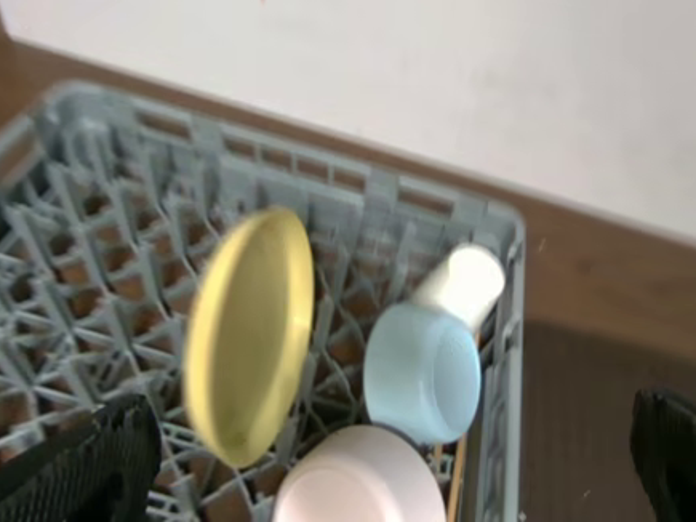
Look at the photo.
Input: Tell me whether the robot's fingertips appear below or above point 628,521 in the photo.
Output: above
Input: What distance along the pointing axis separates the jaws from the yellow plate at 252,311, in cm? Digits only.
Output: 26.3
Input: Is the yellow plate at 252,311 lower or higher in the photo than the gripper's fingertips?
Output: higher
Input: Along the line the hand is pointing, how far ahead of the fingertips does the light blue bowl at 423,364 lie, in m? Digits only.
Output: 0.227
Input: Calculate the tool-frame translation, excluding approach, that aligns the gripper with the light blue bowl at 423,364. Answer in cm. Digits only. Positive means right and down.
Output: +2.5, +17.8
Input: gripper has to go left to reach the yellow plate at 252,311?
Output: yes
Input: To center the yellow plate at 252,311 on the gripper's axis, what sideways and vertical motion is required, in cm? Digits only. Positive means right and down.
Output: -10.6, +15.7
